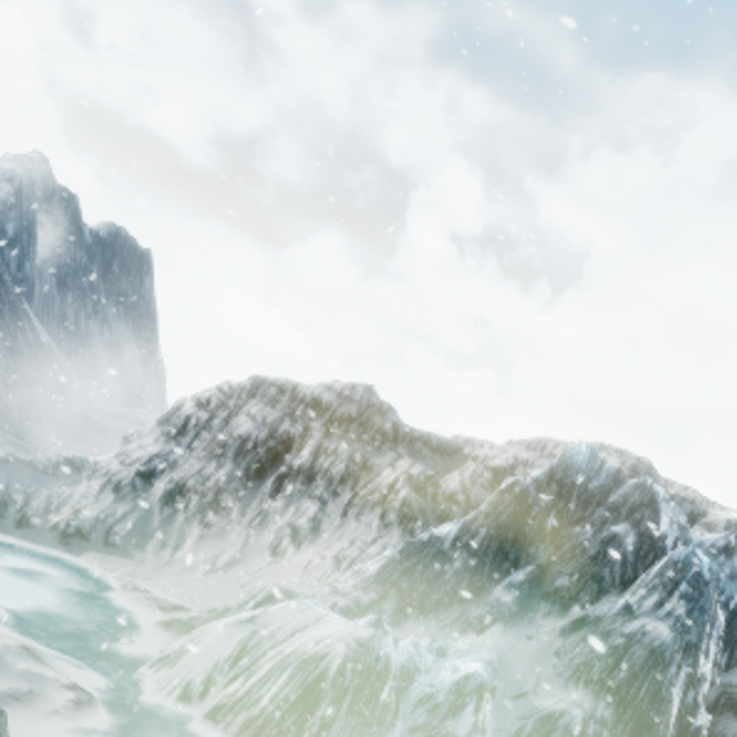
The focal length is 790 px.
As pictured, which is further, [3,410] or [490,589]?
[3,410]

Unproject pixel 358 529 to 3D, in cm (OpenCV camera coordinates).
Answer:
(-18, 336, 1589)

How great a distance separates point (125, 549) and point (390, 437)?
641cm

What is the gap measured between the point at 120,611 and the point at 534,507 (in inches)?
284

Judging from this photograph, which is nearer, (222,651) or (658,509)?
(222,651)

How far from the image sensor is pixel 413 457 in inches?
708

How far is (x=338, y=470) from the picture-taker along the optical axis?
17076mm

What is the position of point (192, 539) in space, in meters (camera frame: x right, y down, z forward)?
(-3.45, 3.46, 15.49)

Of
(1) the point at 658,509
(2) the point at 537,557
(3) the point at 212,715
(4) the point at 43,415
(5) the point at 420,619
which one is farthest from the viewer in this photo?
(4) the point at 43,415

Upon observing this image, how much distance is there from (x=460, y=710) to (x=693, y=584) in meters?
5.31

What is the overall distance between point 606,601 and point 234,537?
7411 mm

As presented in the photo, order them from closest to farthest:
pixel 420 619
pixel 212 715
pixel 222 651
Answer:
pixel 212 715
pixel 222 651
pixel 420 619

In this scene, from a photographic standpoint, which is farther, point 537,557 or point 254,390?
point 254,390

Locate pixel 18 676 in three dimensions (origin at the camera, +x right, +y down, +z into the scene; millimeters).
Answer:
(-3238, 2873, 7115)

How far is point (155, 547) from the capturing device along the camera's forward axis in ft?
49.4

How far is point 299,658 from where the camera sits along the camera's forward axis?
8.15 metres

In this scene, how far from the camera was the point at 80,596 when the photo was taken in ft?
39.0

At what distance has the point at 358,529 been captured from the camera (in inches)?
626

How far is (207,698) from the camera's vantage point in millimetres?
8189

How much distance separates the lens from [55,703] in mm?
6922

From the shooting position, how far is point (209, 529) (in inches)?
619

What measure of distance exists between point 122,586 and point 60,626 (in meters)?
2.78

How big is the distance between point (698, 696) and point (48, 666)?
8.63m
